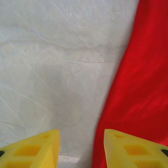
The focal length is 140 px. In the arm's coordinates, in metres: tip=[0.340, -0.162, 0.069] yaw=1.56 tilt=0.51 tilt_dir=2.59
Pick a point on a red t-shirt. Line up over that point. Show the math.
Red t-shirt: at (156, 70)
Going straight down, the gripper lands at: (68, 118)
Offset right in the image ≈ 0.099 m
Offset up in the image ≈ 0.050 m
Image right, in the arm's axes = (cos(yaw), sin(yaw)) = (cos(1.56), sin(1.56)) = (0.011, 1.000)
Image up, in the arm's axes = (-sin(yaw), cos(yaw)) = (-1.000, 0.011)
Move = offset right × image right + offset up × image up = 0.099 × (0.011, 1.000) + 0.050 × (-1.000, 0.011) = (-0.049, 0.100) m
New position = tip + move = (0.340, -0.162) + (-0.049, 0.100) = (0.291, -0.062) m
Length of the move = √((-0.049)² + 0.100²) = 0.111 m
Lined up before the move (within 0.02 m)? 0.111 ≥ 0.02, so no
